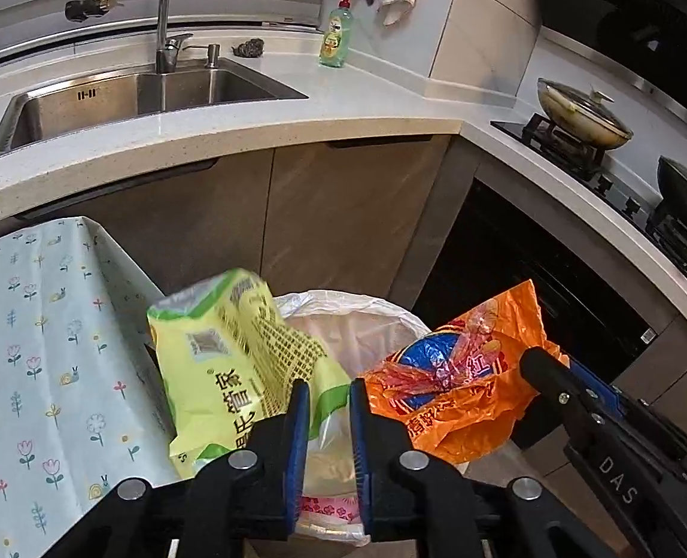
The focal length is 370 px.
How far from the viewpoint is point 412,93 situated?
34.42 inches

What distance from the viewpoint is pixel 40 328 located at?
0.815 ft

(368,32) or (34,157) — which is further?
(368,32)

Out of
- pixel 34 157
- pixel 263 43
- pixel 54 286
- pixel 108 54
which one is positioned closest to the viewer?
pixel 54 286

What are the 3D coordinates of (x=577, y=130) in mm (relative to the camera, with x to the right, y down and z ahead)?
(625, -398, 781)

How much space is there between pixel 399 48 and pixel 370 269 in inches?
25.05

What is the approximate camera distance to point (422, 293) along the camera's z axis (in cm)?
113.1

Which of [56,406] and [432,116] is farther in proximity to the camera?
[432,116]

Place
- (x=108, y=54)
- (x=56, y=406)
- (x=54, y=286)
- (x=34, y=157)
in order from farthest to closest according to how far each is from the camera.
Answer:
(x=108, y=54) → (x=34, y=157) → (x=54, y=286) → (x=56, y=406)

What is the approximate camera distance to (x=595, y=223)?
633 millimetres

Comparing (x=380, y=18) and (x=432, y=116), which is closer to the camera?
(x=432, y=116)

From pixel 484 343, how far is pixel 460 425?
0.051 metres

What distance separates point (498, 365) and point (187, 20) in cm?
109.0

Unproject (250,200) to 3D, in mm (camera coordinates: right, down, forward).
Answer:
(-154, -132, 592)

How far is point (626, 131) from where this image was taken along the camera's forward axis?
0.720m

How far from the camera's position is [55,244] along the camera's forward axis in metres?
0.324

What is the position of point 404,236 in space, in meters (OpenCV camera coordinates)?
(0.175, -0.121, 1.037)

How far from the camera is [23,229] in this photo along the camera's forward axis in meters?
0.330

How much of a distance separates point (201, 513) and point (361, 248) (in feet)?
2.890

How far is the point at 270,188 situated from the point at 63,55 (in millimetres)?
680

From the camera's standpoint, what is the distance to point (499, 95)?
3.569 feet

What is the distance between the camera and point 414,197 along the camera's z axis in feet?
3.053

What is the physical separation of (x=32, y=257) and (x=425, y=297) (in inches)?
40.35
